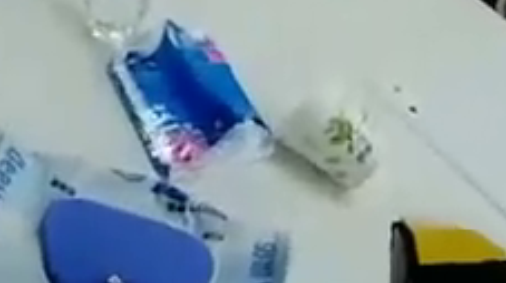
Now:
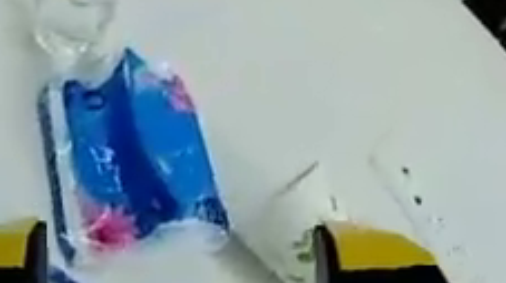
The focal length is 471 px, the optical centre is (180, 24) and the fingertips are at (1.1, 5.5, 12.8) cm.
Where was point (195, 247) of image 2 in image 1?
[251, 153]
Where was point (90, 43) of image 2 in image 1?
[133, 25]
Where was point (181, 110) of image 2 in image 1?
[216, 62]
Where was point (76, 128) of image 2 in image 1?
[144, 86]
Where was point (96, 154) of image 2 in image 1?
[164, 102]
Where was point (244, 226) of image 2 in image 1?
[282, 132]
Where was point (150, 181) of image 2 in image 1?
[211, 110]
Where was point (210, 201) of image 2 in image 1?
[254, 120]
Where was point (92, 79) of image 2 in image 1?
[146, 48]
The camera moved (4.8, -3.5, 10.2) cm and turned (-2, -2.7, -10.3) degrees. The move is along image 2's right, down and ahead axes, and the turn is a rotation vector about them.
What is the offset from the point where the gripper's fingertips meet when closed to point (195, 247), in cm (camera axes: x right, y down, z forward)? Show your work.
Same point in image 1: (251, 153)
Lens distortion: too large to triangulate
Estimated depth ≈ 27.6 cm
Right of the camera ≈ 1.0 cm
Down from the camera ≈ 14.2 cm
From the fingertips = (right, down, depth) − fingertips = (1.0, 14.2, 27.6) − (1.1, 5.5, 12.8) = (-0.1, 8.7, 14.8) cm
Between the fingers? no
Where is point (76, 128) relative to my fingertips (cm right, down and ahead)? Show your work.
Same point in image 1: (144, 86)
Lens distortion: small
With the camera's turn undone = (144, 86) rotated by (2, 2.7, 10.3) degrees = (157, 64)
Disparity in x = 157 − 76 = 81 px
Pixels from centre = 157 − 180 = -23 px
Depth = (focal length × move right − pixels from centre × move ahead) ÷ disparity = (471 × 4.8 − (-23) × 10.2) ÷ 81 = (2260.8 − (-234.6)) ÷ 81 = 2495.4 ÷ 81 = 30.8 cm
Right of the camera ≈ -7.0 cm
Down from the camera ≈ 7.0 cm
From the fingertips = (right, down, depth) − fingertips = (-7.0, 7.0, 30.8) − (1.1, 5.5, 12.8) = (-8.1, 1.5, 18.0) cm
Between the fingers? no
